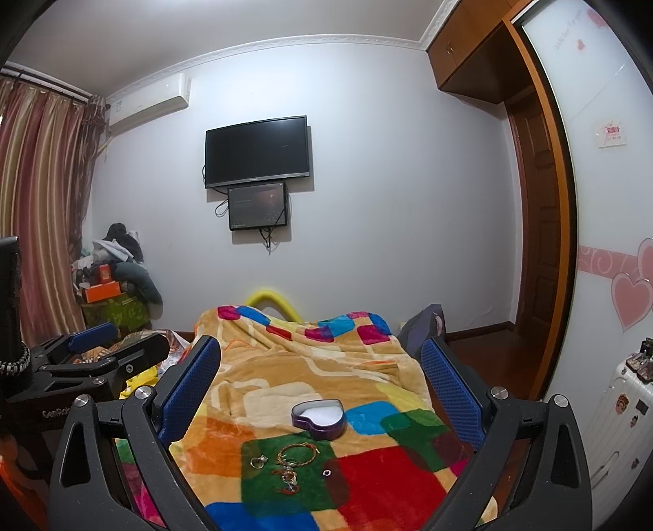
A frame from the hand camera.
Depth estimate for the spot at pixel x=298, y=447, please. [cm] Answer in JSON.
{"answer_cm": 34.9}
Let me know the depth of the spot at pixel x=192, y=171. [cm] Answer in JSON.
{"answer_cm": 159.3}
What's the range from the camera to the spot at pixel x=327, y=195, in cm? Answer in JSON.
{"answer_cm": 162.1}
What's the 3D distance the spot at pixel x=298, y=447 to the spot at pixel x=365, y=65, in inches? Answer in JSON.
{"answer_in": 86.9}
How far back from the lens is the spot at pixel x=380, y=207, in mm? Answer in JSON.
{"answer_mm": 1629}
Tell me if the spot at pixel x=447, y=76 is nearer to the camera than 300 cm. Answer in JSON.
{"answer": true}
